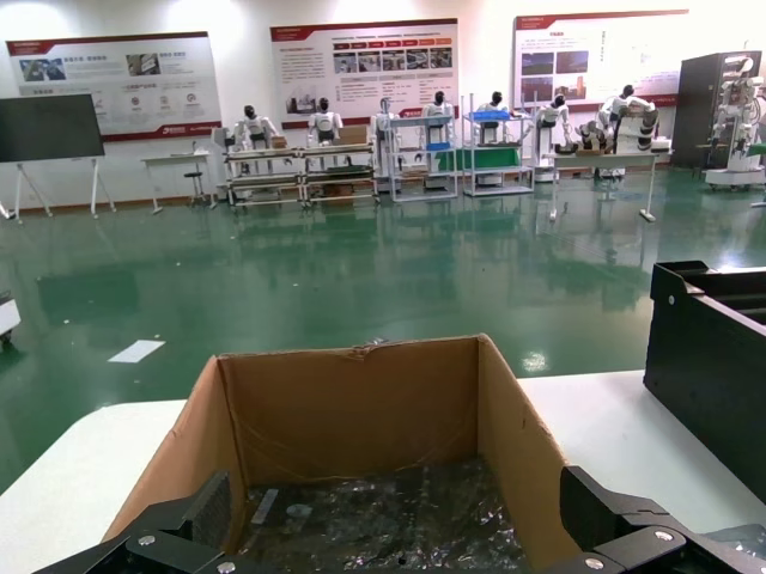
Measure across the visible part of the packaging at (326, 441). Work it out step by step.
Physical span ≈ 24.9 cm
Opposite edges: (169, 433), (562, 454)
Span in pixels = √((562 - 169)² + (454 - 433)²) = 394 px
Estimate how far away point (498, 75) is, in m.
6.94
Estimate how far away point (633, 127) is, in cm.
434.9
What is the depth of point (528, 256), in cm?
378.2
